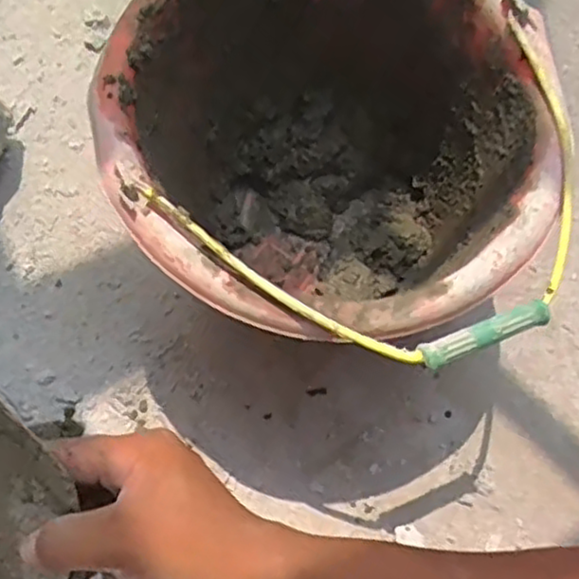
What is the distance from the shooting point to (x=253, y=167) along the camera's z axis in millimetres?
621

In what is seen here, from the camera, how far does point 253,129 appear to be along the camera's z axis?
1.988 ft

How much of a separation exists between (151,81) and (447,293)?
0.245 metres

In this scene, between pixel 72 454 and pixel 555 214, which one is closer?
pixel 72 454

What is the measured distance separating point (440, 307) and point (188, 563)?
191mm

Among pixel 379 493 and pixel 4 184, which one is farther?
pixel 4 184

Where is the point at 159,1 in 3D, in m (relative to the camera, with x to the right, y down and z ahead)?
(-0.085, -0.187, 0.473)

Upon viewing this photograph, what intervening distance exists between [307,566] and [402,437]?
27.2 centimetres

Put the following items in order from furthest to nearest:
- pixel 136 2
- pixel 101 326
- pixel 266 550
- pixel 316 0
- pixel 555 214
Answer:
pixel 101 326, pixel 316 0, pixel 136 2, pixel 555 214, pixel 266 550

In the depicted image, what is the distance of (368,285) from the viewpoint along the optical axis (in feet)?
1.931

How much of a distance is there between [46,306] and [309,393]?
23.2 centimetres

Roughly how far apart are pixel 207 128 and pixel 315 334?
25.3 cm

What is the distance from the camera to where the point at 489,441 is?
56.0 centimetres

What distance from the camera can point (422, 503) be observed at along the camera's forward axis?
542mm

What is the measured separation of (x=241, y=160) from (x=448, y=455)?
29.8 centimetres

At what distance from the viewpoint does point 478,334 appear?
0.388m

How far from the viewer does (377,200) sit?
24.82 inches

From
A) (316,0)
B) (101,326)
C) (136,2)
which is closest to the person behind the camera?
(136,2)

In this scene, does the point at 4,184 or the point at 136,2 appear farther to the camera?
the point at 4,184

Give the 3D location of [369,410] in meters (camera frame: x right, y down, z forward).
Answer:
(0.063, 0.096, 0.566)

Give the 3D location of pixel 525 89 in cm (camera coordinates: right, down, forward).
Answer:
(14.7, -12.4, 45.3)

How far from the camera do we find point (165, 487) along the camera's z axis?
30.1cm

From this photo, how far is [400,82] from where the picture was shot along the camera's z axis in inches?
21.98
